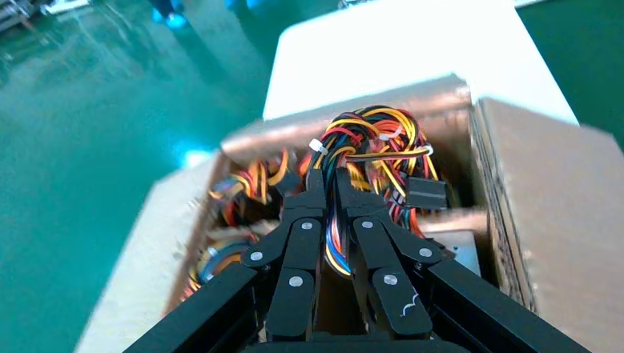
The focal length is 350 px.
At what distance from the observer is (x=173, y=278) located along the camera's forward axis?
295 millimetres

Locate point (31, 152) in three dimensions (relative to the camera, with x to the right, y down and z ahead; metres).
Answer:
(-2.079, -0.178, 2.515)

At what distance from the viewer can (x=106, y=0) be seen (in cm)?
426.6

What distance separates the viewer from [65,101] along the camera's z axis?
2.869 m

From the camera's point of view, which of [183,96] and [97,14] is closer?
[183,96]

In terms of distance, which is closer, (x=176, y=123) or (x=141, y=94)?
(x=176, y=123)

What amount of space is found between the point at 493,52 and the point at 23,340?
6.837ft

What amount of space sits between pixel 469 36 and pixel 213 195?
0.689 meters

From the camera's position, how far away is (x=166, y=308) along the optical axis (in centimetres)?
28.0

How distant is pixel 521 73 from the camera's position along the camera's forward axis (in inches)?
25.25

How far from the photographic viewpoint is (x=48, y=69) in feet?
11.273

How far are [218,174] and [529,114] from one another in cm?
29.0

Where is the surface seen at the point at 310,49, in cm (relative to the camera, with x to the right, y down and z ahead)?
(-0.6, -35.4, 96.7)

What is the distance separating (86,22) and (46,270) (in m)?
3.423

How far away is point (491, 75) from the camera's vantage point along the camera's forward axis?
66.5 cm

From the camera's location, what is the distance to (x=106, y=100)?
265.1 cm

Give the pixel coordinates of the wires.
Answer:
[375, 138]

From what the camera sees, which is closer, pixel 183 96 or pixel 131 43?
pixel 183 96
